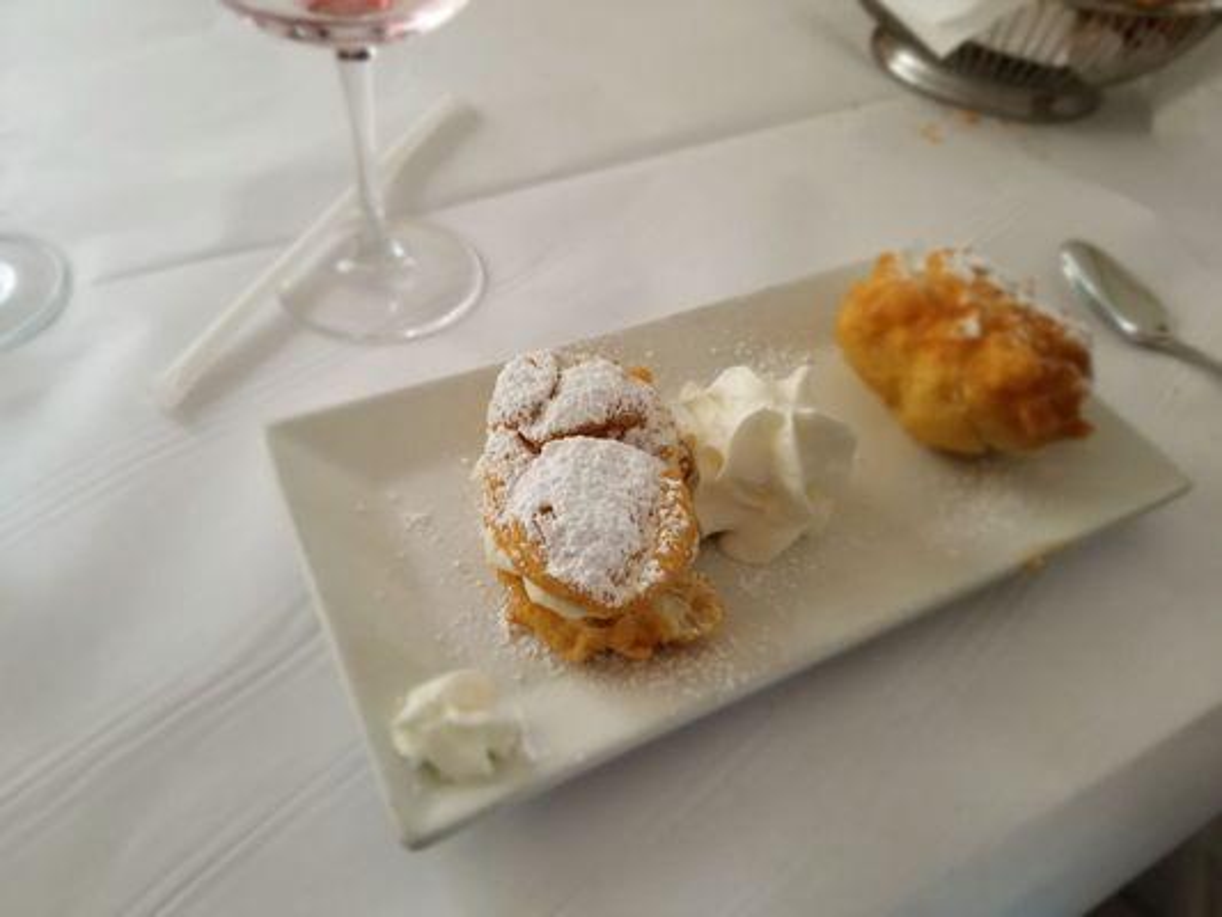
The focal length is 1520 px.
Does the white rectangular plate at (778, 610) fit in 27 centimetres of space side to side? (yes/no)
Yes.
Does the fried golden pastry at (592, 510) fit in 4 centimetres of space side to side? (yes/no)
No.
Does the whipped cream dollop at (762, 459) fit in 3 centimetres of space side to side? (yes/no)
No.
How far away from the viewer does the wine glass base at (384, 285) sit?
58.8 centimetres.
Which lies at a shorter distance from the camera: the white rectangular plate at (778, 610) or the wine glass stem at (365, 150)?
The white rectangular plate.
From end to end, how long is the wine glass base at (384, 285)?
7.8 centimetres.
